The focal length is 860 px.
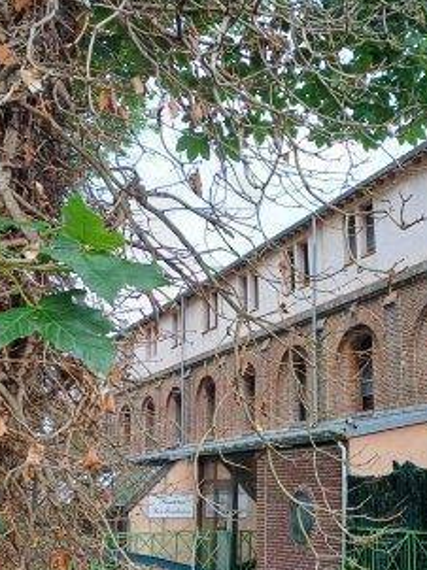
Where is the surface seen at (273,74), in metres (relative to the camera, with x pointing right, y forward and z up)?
(0.26, 3.72, 0.90)

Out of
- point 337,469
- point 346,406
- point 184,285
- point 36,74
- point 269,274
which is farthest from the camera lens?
point 346,406

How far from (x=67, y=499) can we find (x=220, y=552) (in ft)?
45.9

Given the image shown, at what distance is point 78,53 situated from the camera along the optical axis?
3.54m

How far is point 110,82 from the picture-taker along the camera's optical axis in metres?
3.42

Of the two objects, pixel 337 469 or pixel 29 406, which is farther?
pixel 337 469

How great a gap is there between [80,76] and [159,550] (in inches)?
664

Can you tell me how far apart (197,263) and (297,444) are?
36.4 ft

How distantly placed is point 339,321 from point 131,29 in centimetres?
1572

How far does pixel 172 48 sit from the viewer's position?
3.62 meters

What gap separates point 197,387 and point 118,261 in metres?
25.7

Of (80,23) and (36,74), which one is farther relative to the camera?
(80,23)

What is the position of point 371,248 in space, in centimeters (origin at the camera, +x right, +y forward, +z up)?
(348, 1889, 81)

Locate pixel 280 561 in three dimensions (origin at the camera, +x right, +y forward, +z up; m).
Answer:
(1.12, 14.25, -4.64)

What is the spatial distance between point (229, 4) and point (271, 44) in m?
0.23

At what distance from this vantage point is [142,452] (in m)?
5.24

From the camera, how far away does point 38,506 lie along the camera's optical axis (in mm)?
3335

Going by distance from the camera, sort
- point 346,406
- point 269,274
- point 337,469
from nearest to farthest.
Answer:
point 269,274 → point 337,469 → point 346,406

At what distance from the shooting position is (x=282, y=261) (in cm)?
363

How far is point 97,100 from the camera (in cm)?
333

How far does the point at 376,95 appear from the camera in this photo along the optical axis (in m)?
5.54

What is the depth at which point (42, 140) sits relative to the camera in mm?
3305

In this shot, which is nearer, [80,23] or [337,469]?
[80,23]
